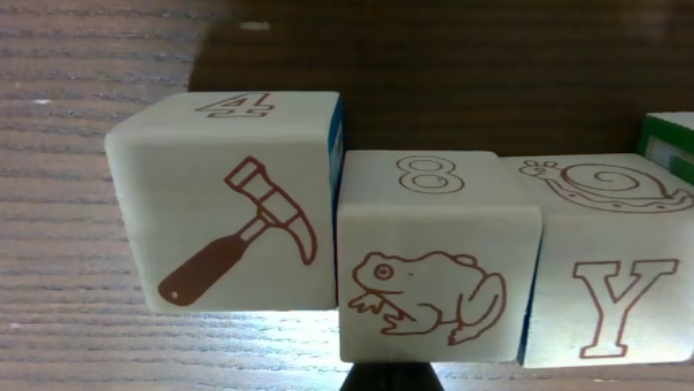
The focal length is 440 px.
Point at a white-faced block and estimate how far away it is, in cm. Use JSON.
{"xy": [224, 159], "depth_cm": 5.9}
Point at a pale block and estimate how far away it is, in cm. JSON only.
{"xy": [639, 231], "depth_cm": 6.4}
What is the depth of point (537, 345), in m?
0.072
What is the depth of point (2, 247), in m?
0.095
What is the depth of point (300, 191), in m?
0.061
